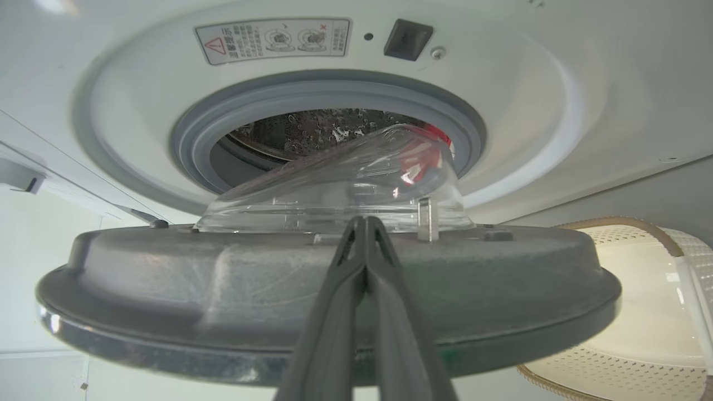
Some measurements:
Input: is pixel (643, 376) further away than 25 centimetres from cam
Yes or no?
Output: Yes.
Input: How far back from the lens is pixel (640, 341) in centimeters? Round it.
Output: 33 centimetres.
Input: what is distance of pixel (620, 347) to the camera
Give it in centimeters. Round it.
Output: 35 centimetres.
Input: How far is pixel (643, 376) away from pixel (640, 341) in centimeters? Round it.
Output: 4 centimetres.
